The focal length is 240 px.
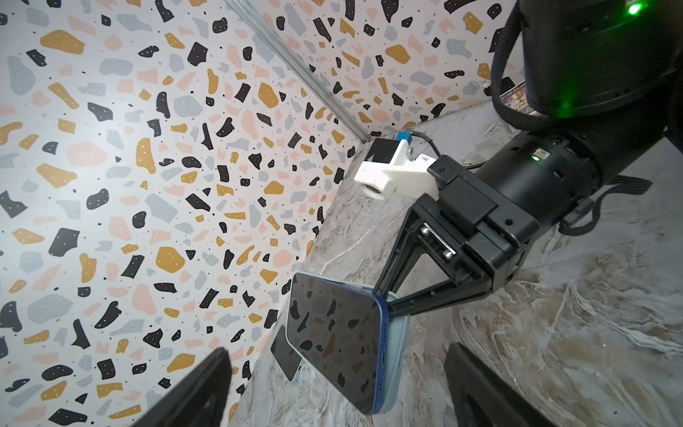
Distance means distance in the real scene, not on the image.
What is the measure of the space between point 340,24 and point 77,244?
758 millimetres

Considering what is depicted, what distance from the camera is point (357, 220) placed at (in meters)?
0.656

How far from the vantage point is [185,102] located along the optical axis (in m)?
0.602

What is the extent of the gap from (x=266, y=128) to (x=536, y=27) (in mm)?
697

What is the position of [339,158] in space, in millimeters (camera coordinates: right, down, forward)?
(10, -222, 858)

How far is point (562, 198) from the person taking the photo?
13.8 centimetres

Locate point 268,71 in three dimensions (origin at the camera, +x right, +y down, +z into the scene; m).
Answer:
(-0.203, -0.424, 0.706)

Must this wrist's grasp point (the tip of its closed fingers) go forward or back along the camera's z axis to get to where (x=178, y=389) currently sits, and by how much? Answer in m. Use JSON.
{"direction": "back", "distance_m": 0.022}

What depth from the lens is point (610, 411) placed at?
0.222 m

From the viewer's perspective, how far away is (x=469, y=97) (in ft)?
1.946

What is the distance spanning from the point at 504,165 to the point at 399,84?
0.606 meters

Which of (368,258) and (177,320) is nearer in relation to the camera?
(368,258)

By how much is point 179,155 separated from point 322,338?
607 millimetres

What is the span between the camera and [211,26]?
623 mm

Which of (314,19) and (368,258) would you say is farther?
(314,19)

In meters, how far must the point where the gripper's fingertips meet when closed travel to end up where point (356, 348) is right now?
0.085

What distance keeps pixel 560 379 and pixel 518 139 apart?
0.837 feet

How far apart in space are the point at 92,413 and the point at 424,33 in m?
1.077

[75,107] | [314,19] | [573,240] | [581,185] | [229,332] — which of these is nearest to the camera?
[581,185]

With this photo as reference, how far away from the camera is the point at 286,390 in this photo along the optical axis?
55.4 cm

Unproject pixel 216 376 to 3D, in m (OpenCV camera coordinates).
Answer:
(-0.041, 0.048, 0.082)

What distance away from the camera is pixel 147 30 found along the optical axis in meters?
0.556

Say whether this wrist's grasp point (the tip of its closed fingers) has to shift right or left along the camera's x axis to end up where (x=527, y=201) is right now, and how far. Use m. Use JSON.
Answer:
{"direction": "right", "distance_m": 0.111}

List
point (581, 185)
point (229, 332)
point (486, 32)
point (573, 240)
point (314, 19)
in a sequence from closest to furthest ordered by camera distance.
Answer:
point (581, 185) → point (573, 240) → point (486, 32) → point (314, 19) → point (229, 332)

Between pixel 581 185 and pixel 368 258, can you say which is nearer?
pixel 581 185

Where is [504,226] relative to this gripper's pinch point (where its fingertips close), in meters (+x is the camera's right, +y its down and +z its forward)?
(0.085, -0.050, 0.026)

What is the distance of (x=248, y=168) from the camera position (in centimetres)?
69.3
